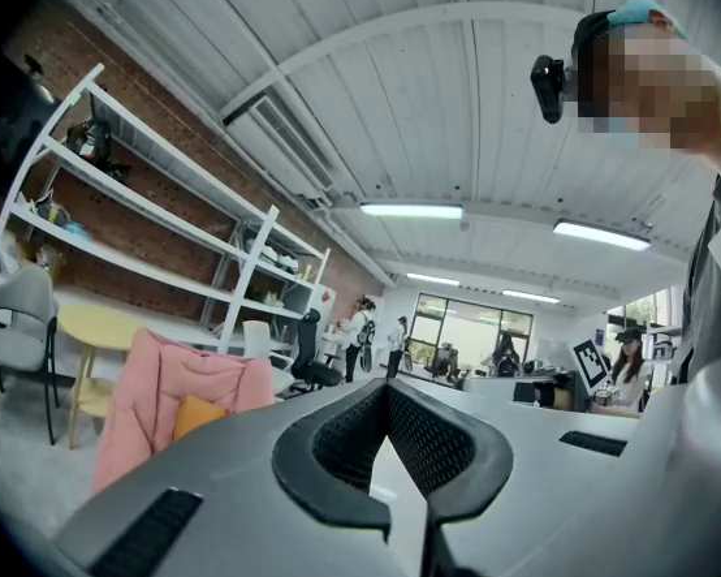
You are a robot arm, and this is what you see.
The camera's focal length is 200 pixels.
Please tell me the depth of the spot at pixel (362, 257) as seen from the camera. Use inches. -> 162.8 inches
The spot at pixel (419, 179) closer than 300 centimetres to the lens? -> yep
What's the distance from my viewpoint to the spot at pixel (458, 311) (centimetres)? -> 502.1 centimetres
